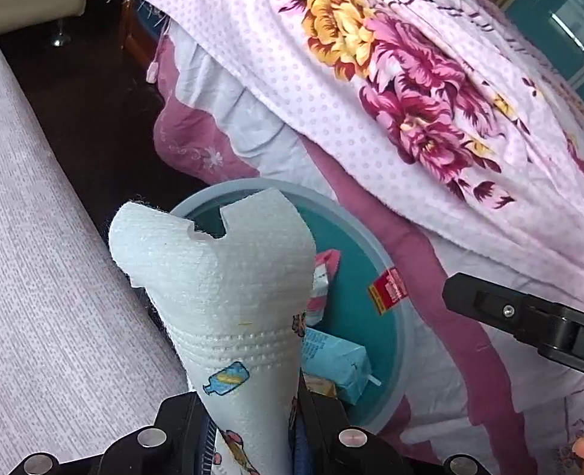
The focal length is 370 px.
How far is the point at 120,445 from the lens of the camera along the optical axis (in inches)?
2.54

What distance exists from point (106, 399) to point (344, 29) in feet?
1.242

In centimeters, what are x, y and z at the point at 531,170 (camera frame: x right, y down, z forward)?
(24.6, -7.4, 31.7)

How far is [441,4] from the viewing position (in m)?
0.451

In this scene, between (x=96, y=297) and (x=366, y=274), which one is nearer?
(x=96, y=297)

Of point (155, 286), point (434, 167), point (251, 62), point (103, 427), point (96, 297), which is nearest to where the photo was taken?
point (155, 286)

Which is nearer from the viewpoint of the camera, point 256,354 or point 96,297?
point 256,354

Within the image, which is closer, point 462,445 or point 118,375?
point 118,375

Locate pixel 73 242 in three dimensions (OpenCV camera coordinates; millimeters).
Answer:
(-111, 1, 166)

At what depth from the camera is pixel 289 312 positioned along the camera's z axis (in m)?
0.076

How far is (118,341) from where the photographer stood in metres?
0.153

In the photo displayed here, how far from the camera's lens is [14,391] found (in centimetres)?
12.0

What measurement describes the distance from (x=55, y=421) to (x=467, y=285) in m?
0.199

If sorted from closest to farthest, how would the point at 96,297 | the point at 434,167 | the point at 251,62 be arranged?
1. the point at 96,297
2. the point at 434,167
3. the point at 251,62

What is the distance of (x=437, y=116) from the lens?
0.298 m

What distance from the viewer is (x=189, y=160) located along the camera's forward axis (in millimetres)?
592

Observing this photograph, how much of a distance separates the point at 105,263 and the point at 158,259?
12.2 centimetres

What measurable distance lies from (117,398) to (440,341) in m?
0.357

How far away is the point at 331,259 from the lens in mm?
357

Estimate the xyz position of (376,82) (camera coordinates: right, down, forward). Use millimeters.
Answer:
(85, -151, 333)

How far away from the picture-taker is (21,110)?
0.628 feet

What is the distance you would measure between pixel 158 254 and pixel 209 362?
0.025 meters

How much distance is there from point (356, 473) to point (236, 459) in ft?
0.119
